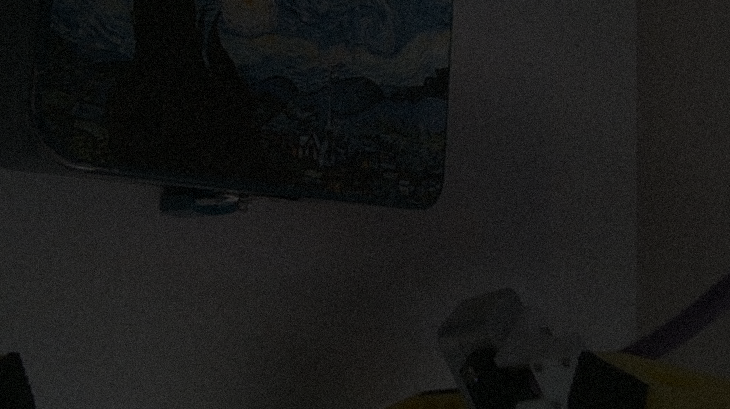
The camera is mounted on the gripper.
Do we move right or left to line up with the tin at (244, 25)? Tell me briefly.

Confirmed: left.

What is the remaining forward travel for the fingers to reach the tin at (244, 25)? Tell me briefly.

The tin at (244, 25): 109 mm.

